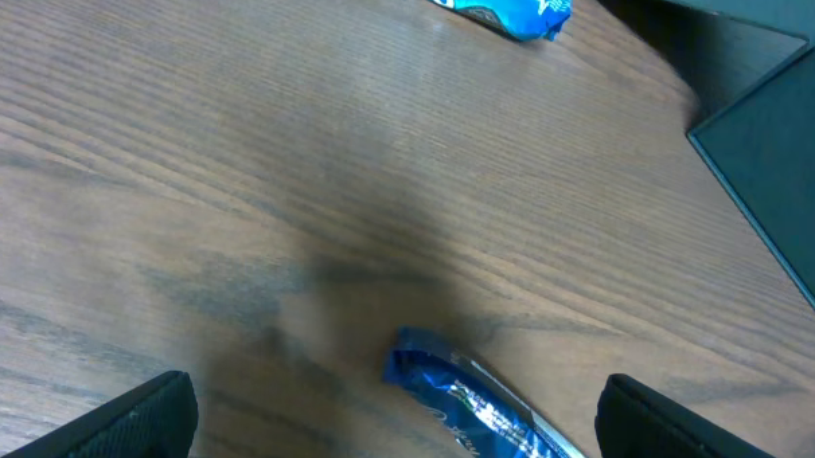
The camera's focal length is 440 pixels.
Cutting a taut straight cable from the camera to each object, which object, the bright blue packet at (x=529, y=18) or the blue-edged packet at (x=499, y=429), gets the shorter cable?
(A) the blue-edged packet
(B) the bright blue packet
A
Looking through the wrist camera, on which side of the gripper would you find the blue-edged packet at (x=499, y=429): right or left?
(A) left
(B) right
B
To bring the camera into contact with one of the bright blue packet at (x=529, y=18) or the blue-edged packet at (x=499, y=429), which needs more travel?
(A) the bright blue packet
(B) the blue-edged packet
A
